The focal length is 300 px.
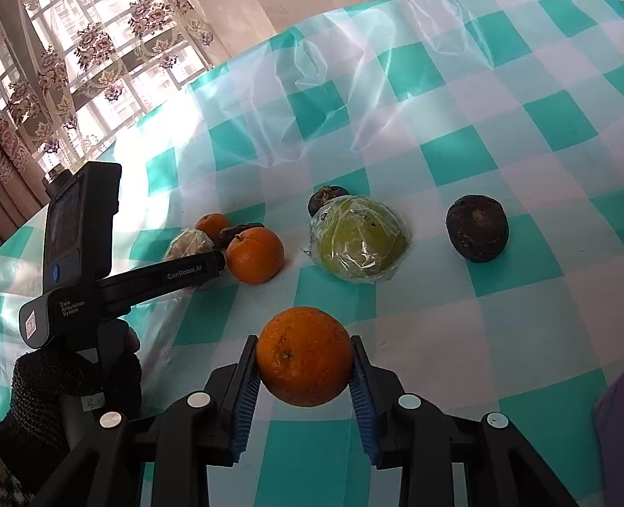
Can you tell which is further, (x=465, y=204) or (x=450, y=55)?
(x=450, y=55)

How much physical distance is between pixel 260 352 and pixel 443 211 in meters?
0.162

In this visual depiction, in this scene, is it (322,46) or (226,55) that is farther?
(226,55)

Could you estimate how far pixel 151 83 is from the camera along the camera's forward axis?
0.976 m

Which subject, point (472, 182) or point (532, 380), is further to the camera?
point (472, 182)

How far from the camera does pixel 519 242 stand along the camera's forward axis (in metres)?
0.147

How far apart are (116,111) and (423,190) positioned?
4.043ft

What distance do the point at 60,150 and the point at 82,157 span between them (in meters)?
0.101

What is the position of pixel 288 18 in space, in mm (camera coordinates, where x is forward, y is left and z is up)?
(619, 57, 642)

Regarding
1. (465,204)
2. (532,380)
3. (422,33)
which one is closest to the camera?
(532,380)

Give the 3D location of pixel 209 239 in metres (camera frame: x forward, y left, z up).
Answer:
(0.259, 0.093, 0.013)

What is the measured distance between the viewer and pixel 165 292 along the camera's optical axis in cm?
16.9

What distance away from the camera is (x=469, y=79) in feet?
0.747

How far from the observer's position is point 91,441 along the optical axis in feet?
0.149

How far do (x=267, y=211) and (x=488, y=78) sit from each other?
0.891ft

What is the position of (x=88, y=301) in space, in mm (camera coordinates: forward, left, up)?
(127, 122, -25)

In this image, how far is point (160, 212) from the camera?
345mm

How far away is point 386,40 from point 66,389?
38.9 cm

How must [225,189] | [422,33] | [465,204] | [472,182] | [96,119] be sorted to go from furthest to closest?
[96,119], [225,189], [422,33], [472,182], [465,204]

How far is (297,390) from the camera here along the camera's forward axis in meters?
0.089

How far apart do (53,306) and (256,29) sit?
0.872 m

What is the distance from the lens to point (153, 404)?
178 mm

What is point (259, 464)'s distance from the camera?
11.9 cm
